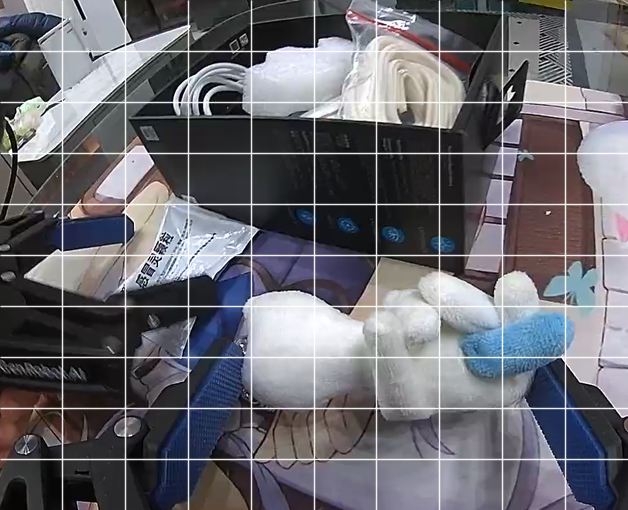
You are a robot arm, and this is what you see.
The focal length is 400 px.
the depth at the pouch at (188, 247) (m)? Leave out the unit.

0.22

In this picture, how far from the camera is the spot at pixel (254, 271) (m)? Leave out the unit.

0.20

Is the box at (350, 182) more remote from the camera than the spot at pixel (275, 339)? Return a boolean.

true

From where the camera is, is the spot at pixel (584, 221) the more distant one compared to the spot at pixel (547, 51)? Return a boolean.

false

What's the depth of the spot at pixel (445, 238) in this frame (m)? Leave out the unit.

0.15

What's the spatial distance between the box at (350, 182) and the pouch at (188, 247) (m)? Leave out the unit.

0.11

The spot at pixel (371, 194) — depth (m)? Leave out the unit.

0.15

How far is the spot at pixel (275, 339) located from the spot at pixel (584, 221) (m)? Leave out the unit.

0.15

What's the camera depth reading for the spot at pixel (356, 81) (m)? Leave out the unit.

0.16

